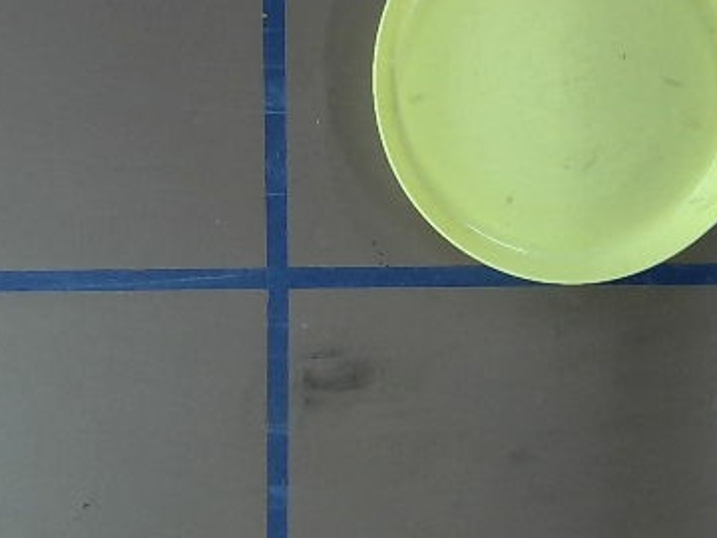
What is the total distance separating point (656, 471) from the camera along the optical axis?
46.2cm

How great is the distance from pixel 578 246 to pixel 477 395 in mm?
86

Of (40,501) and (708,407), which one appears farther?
(708,407)

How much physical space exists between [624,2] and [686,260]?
124 mm

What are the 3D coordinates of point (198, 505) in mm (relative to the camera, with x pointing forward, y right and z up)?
(439, -78, -114)

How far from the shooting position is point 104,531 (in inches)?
17.15

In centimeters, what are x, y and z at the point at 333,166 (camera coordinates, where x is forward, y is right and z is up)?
(43.1, -1.2, 4.8)

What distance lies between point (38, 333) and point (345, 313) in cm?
14.5

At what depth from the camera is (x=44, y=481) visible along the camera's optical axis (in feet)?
1.412

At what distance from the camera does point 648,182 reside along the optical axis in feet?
1.453

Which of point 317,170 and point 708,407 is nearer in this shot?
point 317,170

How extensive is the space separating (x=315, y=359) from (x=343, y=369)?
14 mm

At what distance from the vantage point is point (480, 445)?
17.76 inches

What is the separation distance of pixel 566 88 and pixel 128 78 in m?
0.202

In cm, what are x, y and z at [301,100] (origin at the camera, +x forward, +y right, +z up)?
(42.7, -2.6, 7.8)

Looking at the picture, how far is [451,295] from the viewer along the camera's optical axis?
17.43 inches

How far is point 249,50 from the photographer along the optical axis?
1.386ft

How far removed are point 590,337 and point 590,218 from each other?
5.8cm

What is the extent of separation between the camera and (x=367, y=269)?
17.22 inches

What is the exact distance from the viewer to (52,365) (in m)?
0.426
